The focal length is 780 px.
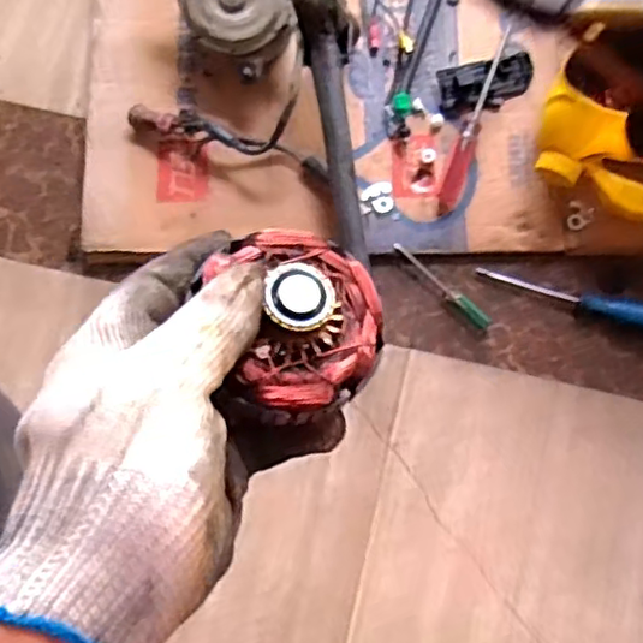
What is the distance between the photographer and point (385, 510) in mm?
727

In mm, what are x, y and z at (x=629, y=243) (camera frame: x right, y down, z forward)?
(310, -78, 753)

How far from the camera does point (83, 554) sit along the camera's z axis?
0.23 m

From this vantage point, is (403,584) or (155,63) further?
(155,63)

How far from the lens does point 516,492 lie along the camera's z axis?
72.1cm

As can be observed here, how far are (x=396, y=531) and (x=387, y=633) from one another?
9.1cm

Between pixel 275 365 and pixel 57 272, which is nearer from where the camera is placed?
pixel 275 365

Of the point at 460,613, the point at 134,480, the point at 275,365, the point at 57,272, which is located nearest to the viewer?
the point at 134,480

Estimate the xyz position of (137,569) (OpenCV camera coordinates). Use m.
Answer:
(-0.053, 0.072, 0.236)

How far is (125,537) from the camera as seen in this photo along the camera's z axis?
0.767 feet

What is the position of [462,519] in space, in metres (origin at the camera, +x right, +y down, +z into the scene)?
(0.132, 0.186, 0.721)

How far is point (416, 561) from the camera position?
72.0cm

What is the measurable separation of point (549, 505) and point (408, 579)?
5.89 inches

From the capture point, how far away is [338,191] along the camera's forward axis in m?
0.72

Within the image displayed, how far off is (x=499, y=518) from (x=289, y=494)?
197 mm

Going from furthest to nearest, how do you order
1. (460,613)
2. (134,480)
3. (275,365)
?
1. (460,613)
2. (275,365)
3. (134,480)

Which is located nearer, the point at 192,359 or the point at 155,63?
the point at 192,359

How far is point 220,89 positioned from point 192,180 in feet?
0.33

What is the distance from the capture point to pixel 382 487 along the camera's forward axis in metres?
0.73

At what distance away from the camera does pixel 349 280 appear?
0.32 m

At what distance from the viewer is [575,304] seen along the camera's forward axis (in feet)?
2.45

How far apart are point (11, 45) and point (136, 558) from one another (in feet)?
2.40

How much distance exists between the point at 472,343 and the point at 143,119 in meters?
0.38
